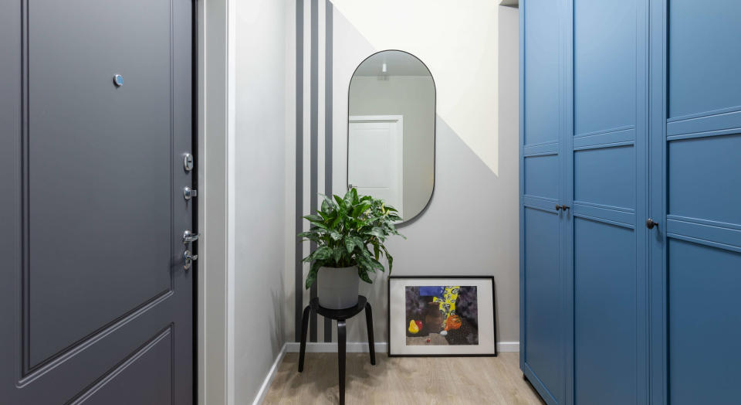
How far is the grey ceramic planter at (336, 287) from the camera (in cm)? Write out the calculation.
Endpoints: (316, 287), (359, 287)
Actual size ≈ 24.3 cm
Size in the image = 359 - 316 = 43 px
Focal length ≈ 350 px
Depth = focal length * actual size / size in the image = 350 * 24.3 / 43 = 197.8 cm
